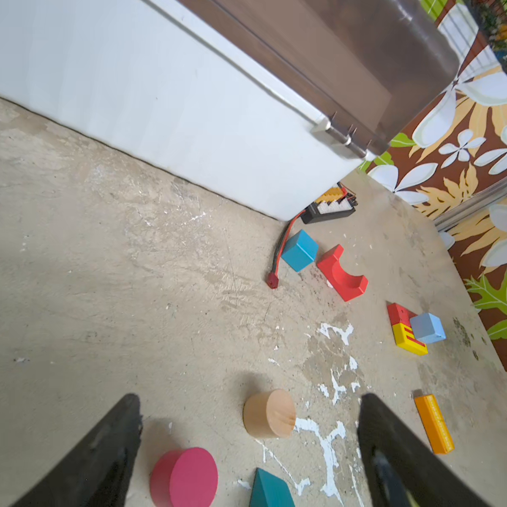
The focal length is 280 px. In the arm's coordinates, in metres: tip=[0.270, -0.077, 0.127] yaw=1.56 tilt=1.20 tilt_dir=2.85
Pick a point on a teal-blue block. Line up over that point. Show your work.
Teal-blue block: at (301, 247)
Going straight down, the gripper lands at: (133, 445)
Offset right in the image ≈ 0.137 m
Offset up in the image ≈ 0.180 m
Image right, in the arm's axes = (cos(yaw), sin(yaw)) = (cos(1.56), sin(1.56)) = (0.011, 1.000)
Image up, in the arm's axes = (-sin(yaw), cos(yaw)) = (-1.000, 0.011)
Move = offset right · image right + offset up · image up = 0.137 · (0.011, 1.000) + 0.180 · (-1.000, 0.011) = (-0.178, 0.139) m
New position = tip + move = (0.270, -0.077) + (-0.178, 0.139) = (0.092, 0.062) m
Distance to move = √((-0.178)² + 0.139²) = 0.226 m
Lined up before the move (within 0.02 m)? 0.226 ≥ 0.02, so no
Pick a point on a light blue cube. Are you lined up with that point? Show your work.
Light blue cube: at (428, 330)
Going straight down, the gripper lands at: (133, 445)
Offset right in the image ≈ 0.367 m
Offset up in the image ≈ 0.138 m
Image right, in the arm's axes = (cos(yaw), sin(yaw)) = (cos(1.56), sin(1.56)) = (0.011, 1.000)
Image up, in the arm's axes = (-sin(yaw), cos(yaw)) = (-1.000, 0.011)
Move = offset right · image right + offset up · image up = 0.367 · (0.011, 1.000) + 0.138 · (-1.000, 0.011) = (-0.134, 0.369) m
New position = tip + move = (0.270, -0.077) + (-0.134, 0.369) = (0.136, 0.292) m
Distance to move = √((-0.134)² + 0.369²) = 0.393 m
Lined up (within 0.02 m)? 0.393 ≥ 0.02, so no
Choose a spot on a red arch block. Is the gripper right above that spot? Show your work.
Red arch block: at (349, 286)
Going straight down, the gripper lands at: (133, 445)
Offset right in the image ≈ 0.229 m
Offset up in the image ≈ 0.168 m
Image right, in the arm's axes = (cos(yaw), sin(yaw)) = (cos(1.56), sin(1.56)) = (0.011, 1.000)
Image up, in the arm's axes = (-sin(yaw), cos(yaw)) = (-1.000, 0.011)
Move = offset right · image right + offset up · image up = 0.229 · (0.011, 1.000) + 0.168 · (-1.000, 0.011) = (-0.165, 0.231) m
New position = tip + move = (0.270, -0.077) + (-0.165, 0.231) = (0.105, 0.154) m
Distance to move = √((-0.165)² + 0.231²) = 0.284 m
Lined up (within 0.02 m)? 0.284 ≥ 0.02, so no
